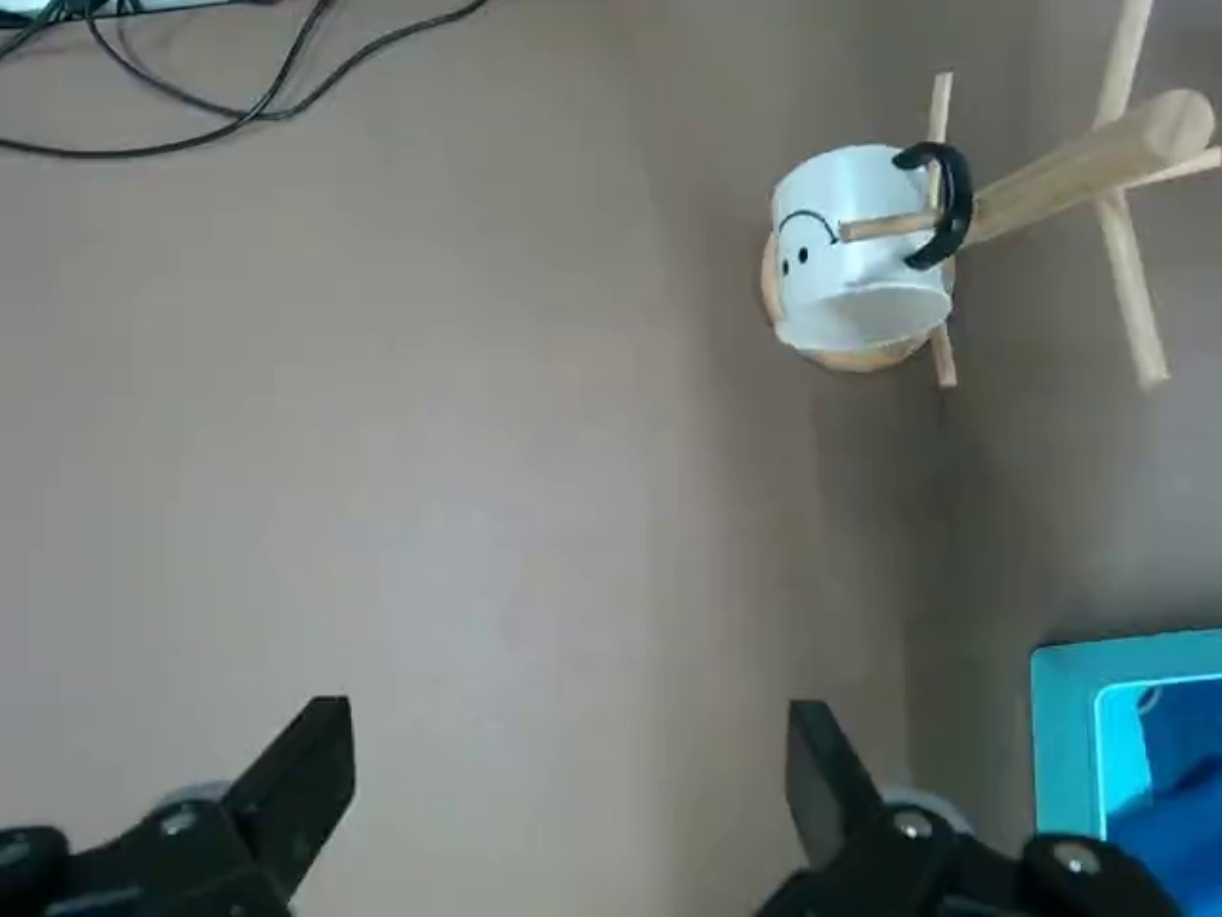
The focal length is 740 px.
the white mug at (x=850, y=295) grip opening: 10 cm
